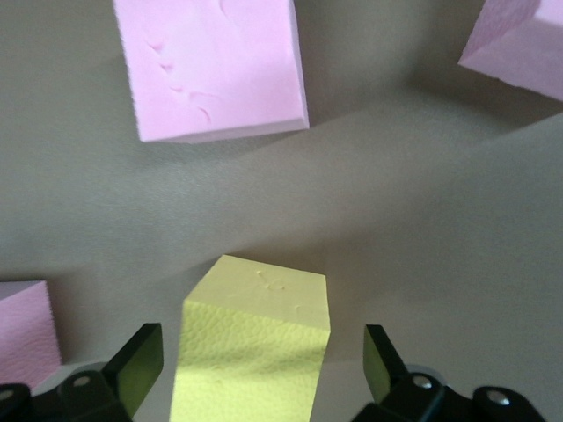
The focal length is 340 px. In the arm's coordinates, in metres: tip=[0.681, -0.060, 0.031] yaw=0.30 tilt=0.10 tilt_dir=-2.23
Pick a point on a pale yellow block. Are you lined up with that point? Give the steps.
Pale yellow block: pixel (256, 344)
Spot straight below the gripper: (262, 343)
Gap right in the image ≈ 0.001 m
Gap up in the image ≈ 0.014 m
Image right, in the arm's axes = (cos(yaw), sin(yaw)) = (cos(0.30), sin(0.30)) = (0.955, 0.296)
Image up, in the arm's axes = (-sin(yaw), cos(yaw)) = (-0.296, 0.955)
Move = gap right × image right + gap up × image up = 0.001 × (0.955, 0.296) + 0.014 × (-0.296, 0.955) = (-0.003, 0.014) m
Goal = tip + move = (0.681, -0.060) + (-0.003, 0.014) = (0.678, -0.046) m
Length of the move = √((-0.003)² + 0.014²) = 0.014 m
Lined up (within 0.02 m)? 0.014 < 0.02, so yes
